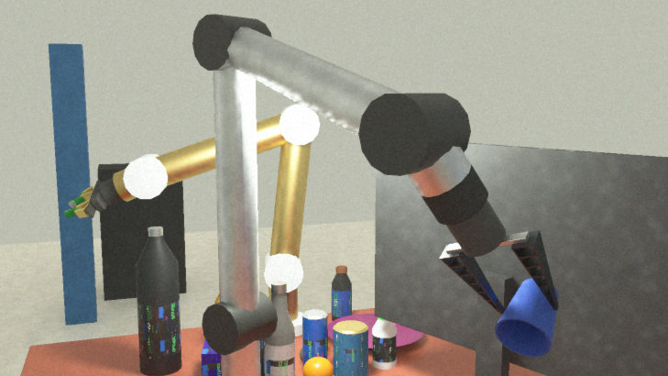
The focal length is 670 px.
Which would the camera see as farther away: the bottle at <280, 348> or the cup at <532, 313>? the bottle
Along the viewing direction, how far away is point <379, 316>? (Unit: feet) 4.6 ft
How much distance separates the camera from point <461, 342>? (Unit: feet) 4.1 ft
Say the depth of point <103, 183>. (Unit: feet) 5.1 ft
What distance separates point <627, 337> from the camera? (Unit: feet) 3.3 ft
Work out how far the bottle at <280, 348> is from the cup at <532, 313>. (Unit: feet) 1.9 ft
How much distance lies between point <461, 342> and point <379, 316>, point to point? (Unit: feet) 0.7 ft
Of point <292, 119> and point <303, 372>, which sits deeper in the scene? point <292, 119>
